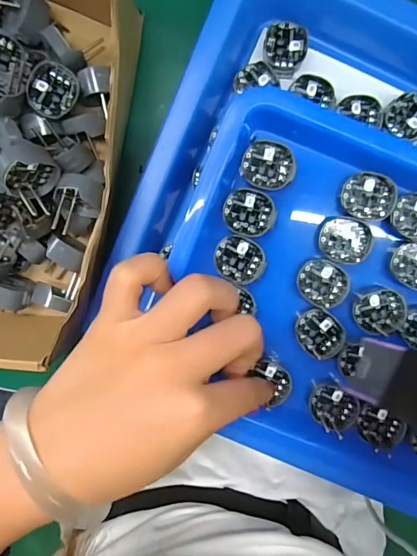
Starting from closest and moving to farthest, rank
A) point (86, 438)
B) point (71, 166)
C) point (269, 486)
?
1. point (86, 438)
2. point (71, 166)
3. point (269, 486)

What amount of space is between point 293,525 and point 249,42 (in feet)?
1.014

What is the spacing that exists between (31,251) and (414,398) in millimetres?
219

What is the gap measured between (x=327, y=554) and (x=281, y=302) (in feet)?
0.590

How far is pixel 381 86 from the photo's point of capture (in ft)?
0.850

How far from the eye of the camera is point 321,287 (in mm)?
248

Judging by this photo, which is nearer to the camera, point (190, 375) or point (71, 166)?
point (190, 375)

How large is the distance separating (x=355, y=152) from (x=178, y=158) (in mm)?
96

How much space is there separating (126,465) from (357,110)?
9.01 inches

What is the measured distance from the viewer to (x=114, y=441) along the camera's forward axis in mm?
182

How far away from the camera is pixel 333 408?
0.259m

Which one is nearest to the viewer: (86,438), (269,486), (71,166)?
(86,438)

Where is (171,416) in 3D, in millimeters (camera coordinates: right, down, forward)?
(-15, 56, 179)

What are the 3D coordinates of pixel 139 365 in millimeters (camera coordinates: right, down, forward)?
(-29, 37, 185)

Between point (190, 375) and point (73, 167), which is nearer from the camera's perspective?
point (190, 375)

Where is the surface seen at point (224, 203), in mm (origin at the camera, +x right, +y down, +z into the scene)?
(9, -41, 243)

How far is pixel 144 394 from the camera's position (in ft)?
0.599

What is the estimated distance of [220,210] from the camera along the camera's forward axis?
0.243 meters

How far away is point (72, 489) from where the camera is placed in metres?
0.179

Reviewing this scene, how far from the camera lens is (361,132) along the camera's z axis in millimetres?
232

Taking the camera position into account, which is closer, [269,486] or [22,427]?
[22,427]

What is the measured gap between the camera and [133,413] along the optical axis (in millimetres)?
182
